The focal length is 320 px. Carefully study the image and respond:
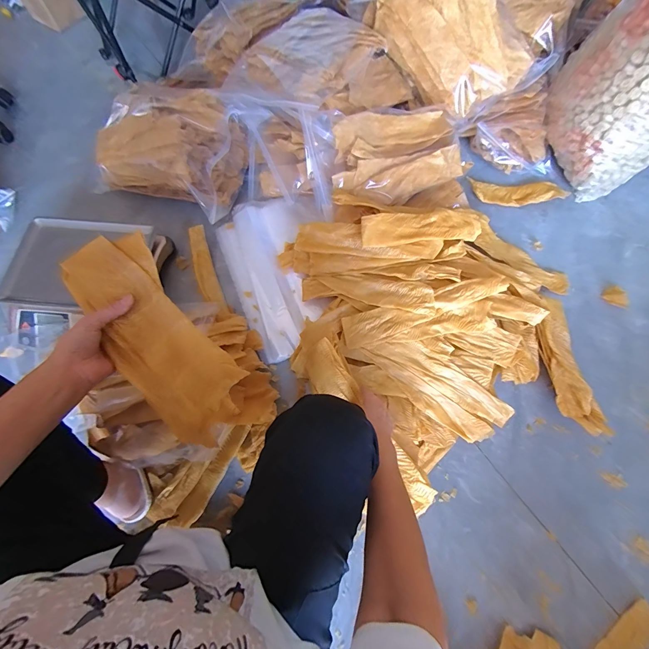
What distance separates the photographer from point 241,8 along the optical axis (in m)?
0.914

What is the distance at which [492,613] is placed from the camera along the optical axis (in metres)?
0.611

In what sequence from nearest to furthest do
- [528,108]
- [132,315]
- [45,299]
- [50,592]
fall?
[50,592] < [132,315] < [45,299] < [528,108]

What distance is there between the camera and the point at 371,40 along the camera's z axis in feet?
2.886

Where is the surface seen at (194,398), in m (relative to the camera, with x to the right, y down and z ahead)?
(-0.168, 0.095, 0.412)

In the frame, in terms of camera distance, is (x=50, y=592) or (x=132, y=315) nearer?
(x=50, y=592)

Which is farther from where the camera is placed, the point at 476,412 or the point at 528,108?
the point at 528,108

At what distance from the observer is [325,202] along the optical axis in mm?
838

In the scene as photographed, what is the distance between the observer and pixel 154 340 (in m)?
0.407

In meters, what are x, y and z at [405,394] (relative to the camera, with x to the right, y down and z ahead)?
(0.177, 0.152, 0.701)

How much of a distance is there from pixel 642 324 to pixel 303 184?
94.7 cm

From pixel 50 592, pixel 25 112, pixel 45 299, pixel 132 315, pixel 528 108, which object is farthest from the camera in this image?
pixel 25 112

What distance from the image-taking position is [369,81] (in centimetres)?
84.1

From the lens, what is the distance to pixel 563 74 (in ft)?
2.914

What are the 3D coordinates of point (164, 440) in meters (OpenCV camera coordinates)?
(-0.319, 0.233, 0.642)

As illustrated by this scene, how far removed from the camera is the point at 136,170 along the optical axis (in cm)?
83.5

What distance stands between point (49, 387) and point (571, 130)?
122.9cm

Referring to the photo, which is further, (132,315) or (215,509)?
(215,509)

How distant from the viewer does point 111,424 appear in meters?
0.581

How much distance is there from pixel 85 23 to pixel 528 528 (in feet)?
6.346

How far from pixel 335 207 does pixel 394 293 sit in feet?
0.960

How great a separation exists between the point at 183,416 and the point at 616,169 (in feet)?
3.877

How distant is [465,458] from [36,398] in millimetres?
749
